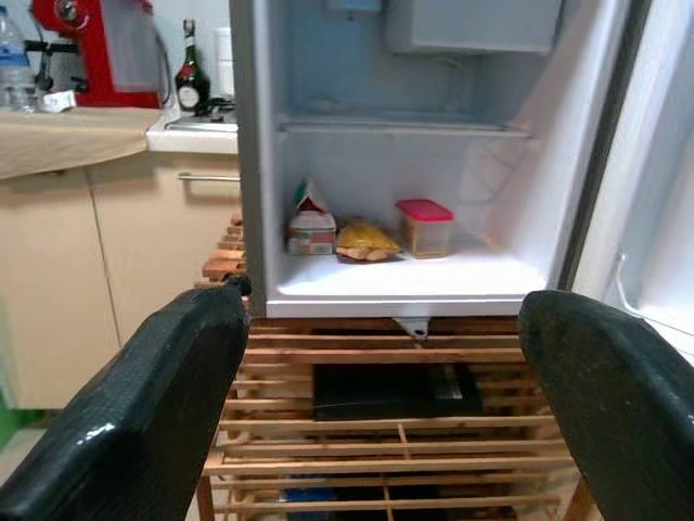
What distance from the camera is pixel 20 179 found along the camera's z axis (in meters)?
0.861

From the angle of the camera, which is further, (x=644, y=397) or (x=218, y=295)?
(x=218, y=295)

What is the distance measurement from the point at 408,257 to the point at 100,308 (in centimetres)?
73.9

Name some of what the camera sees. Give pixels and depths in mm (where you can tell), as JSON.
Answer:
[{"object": "red-lidded tub", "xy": [425, 225], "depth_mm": 654}, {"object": "shelf", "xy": [401, 129]}, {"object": "small carton", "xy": [311, 225], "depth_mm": 631}, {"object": "yellow food bag", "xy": [367, 240], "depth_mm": 638}]

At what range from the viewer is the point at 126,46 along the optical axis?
3.497 feet

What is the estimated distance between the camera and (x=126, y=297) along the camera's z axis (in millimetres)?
982

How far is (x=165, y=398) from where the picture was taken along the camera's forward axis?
0.062 metres

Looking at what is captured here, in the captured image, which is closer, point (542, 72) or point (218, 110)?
point (542, 72)

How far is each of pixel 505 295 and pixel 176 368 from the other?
55.1cm

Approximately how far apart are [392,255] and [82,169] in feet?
2.126

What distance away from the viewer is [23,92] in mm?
934

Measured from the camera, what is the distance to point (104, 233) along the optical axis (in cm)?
91.7

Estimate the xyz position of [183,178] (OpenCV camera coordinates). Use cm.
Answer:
(-33.7, -16.7, 88.0)

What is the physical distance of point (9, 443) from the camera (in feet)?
3.565

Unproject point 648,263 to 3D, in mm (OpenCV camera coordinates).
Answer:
(295, 1, 434)

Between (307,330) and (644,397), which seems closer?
(644,397)

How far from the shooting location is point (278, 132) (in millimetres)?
511

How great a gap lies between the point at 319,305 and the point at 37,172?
66.6 cm
